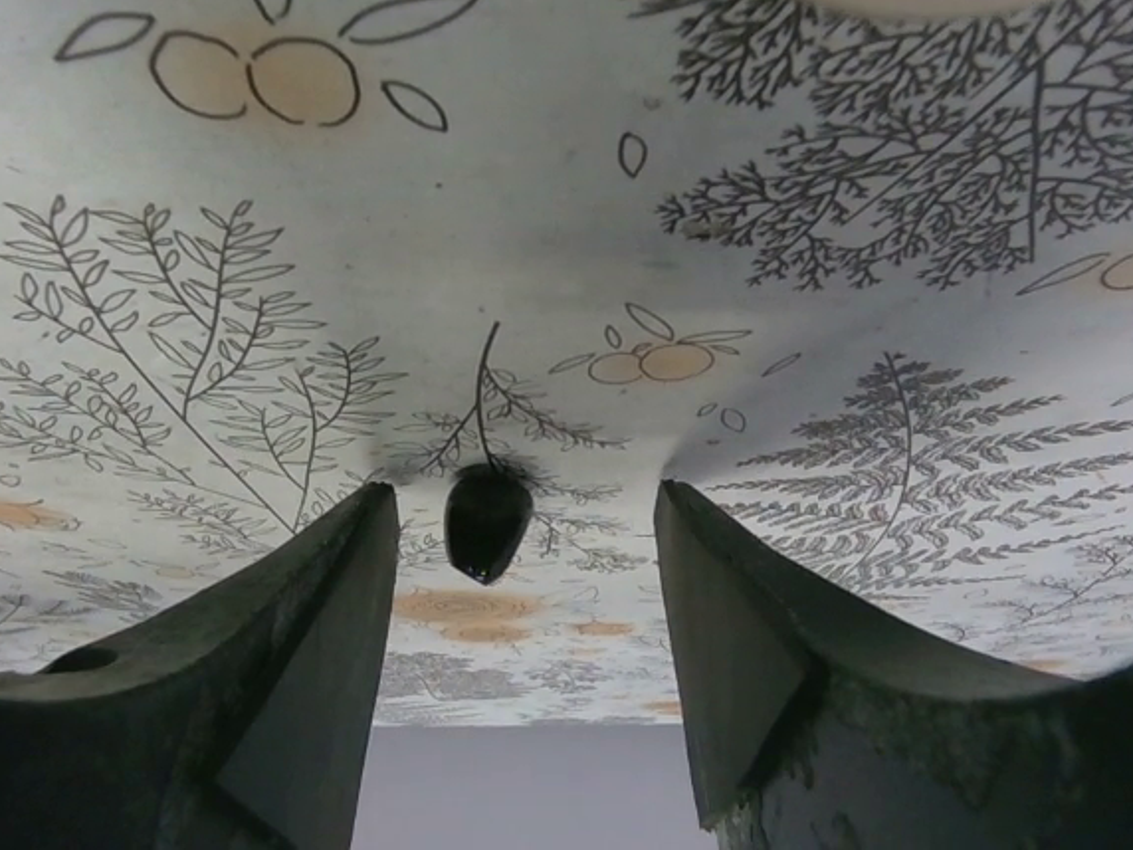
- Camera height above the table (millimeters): 52
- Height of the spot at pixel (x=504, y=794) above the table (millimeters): 43
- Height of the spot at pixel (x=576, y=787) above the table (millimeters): 39
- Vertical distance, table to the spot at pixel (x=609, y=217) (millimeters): 0
